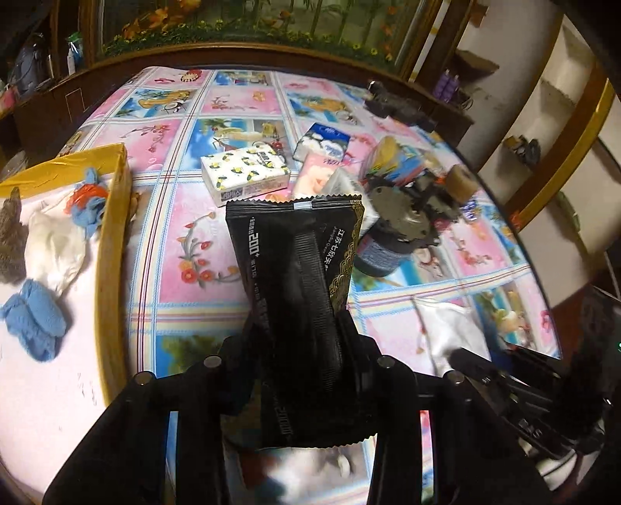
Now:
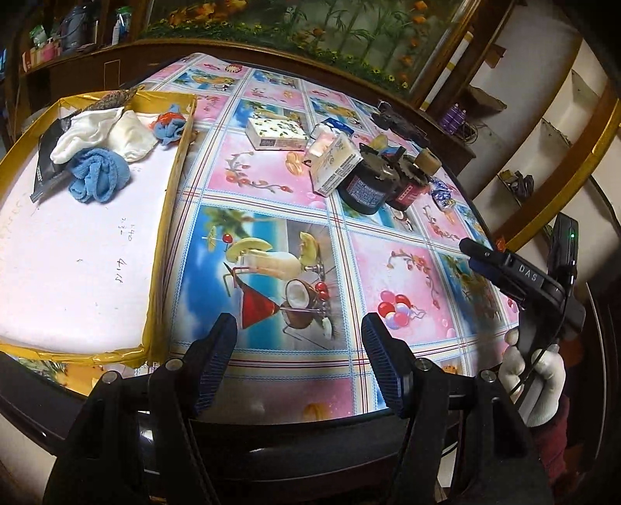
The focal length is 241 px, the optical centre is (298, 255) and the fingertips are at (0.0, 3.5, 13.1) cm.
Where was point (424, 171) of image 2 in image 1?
[456, 197]
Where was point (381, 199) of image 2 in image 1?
[406, 258]
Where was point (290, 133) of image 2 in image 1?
[261, 170]
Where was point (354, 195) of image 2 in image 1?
[368, 260]
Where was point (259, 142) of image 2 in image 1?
[220, 196]
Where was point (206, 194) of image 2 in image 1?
[159, 313]
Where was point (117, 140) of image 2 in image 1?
[43, 262]
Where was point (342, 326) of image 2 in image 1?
[362, 458]
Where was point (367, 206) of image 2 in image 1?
[387, 271]
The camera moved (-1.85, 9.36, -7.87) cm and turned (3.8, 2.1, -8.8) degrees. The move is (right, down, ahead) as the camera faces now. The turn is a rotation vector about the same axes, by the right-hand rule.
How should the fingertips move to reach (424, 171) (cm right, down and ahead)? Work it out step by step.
In image 1: (456, 197)
Lens distortion: too large to triangulate
Estimated depth ≈ 27.3 cm
Right of the camera ≈ 16.6 cm
Down from the camera ≈ -11.2 cm
Offset = (right, down, depth) - fingertips = (16.6, -11.2, 27.3) - (0.0, 3.5, 13.1) = (16.6, -14.7, 14.2) cm
Would the fingertips close on that exact spot? no
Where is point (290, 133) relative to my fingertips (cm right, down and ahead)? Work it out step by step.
In image 1: (261, 170)
Lens distortion: too large to triangulate
Estimated depth ≈ 29.0 cm
Right of the camera ≈ -1.1 cm
Down from the camera ≈ -16.2 cm
Offset = (right, down, depth) - fingertips = (-1.1, -16.2, 29.0) - (0.0, 3.5, 13.1) = (-1.1, -19.7, 15.9) cm
Would the fingertips close on that exact spot? no
